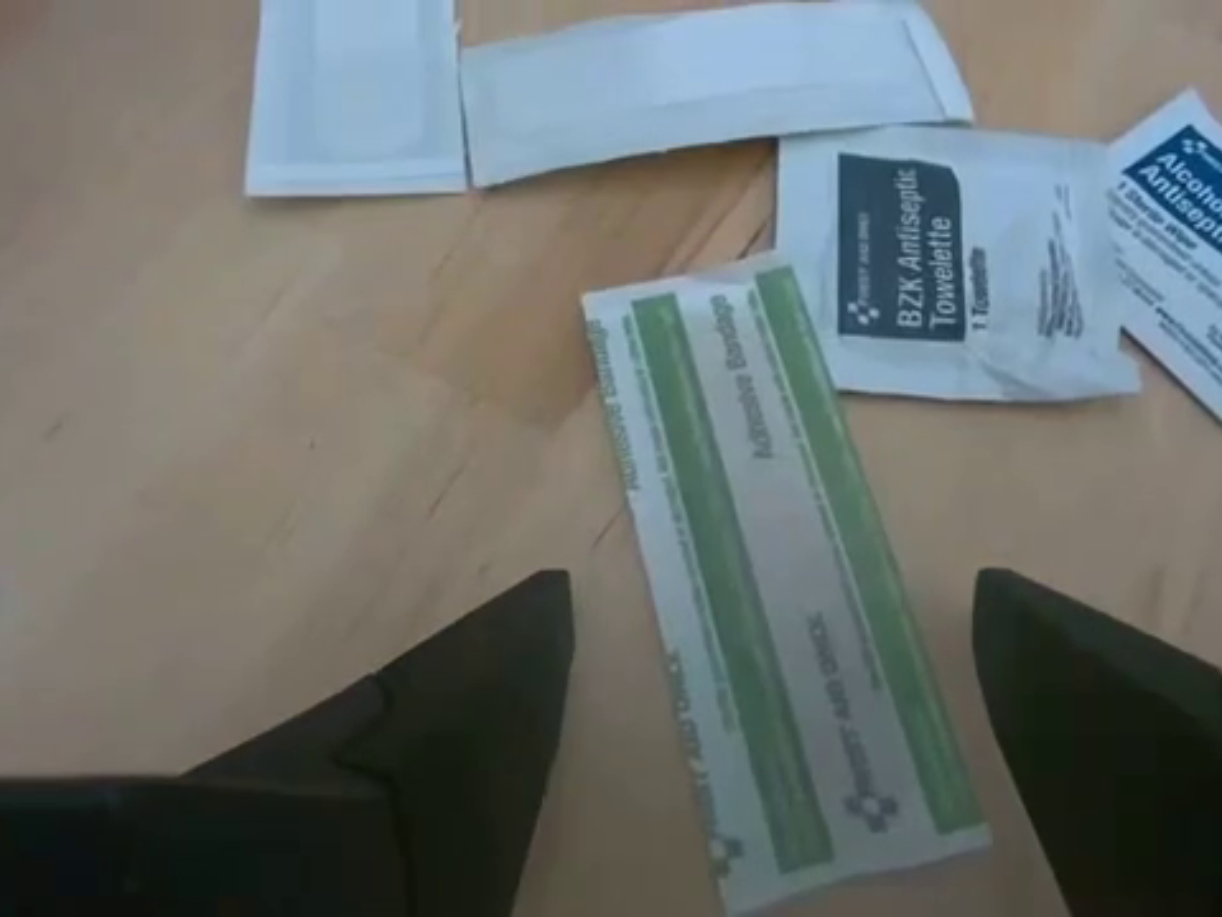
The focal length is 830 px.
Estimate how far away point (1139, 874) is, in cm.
7.2
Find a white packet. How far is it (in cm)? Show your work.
Position in the image: (943, 227)
Edge pixels: (798, 264), (1113, 264)
Apparent size = 1113 - 798 = 315 px
Real size ~ 5.3 cm
Distance from the camera = focal length * real size / apparent size = 830 * 5.3 / 315 = 14.0 cm
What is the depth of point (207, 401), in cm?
11.9
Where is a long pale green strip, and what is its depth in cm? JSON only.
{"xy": [800, 836], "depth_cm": 10.1}
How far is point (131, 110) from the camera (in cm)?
13.9
